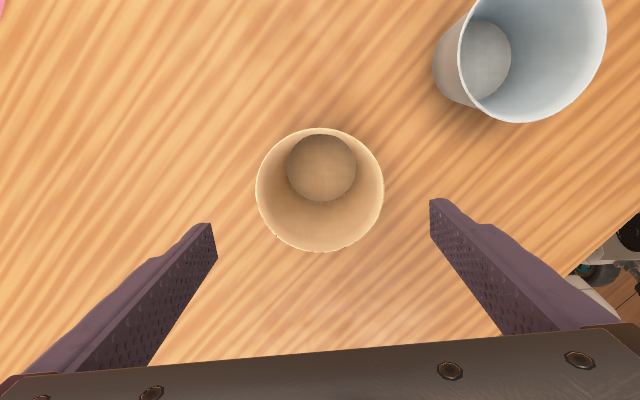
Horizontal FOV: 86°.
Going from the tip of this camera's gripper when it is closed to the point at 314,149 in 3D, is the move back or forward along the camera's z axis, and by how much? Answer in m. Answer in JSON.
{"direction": "forward", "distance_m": 0.100}

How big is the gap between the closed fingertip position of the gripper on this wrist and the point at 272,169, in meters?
0.07

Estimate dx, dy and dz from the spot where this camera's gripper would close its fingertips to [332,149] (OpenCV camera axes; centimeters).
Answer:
(1.1, -6.2, 9.9)

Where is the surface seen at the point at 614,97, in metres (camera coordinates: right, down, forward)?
(0.250, -0.087, 0.294)

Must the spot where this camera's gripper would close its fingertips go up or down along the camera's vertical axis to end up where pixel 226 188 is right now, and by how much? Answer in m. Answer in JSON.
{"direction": "up", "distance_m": 0.028}

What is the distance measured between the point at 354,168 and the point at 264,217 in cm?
11.0

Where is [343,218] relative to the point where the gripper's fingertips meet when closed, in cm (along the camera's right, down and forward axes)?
(1.8, -0.3, 6.7)

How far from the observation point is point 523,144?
0.31 m

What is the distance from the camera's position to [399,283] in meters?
0.35

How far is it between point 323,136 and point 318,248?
0.11 metres

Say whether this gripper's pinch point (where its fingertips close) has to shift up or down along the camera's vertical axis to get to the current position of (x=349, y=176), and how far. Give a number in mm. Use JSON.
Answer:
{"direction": "up", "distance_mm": 39}

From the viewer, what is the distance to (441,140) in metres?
0.31

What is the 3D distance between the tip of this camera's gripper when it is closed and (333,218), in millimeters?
76

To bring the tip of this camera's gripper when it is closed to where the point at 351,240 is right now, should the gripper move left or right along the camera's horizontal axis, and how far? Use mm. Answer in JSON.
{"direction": "right", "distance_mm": 22}

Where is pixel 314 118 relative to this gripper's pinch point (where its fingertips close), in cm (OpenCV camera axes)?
(-0.5, -8.9, 9.5)

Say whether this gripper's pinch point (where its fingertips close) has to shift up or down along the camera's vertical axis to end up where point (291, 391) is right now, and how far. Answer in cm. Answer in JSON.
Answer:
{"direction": "down", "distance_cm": 1.9}

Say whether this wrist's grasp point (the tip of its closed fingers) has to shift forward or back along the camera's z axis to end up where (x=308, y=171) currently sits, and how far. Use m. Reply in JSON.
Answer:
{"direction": "forward", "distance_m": 0.105}

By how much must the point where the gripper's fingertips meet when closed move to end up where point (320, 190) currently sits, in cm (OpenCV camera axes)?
(0.0, -2.6, 11.0)

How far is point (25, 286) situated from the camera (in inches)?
13.97

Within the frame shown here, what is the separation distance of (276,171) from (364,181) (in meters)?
0.07
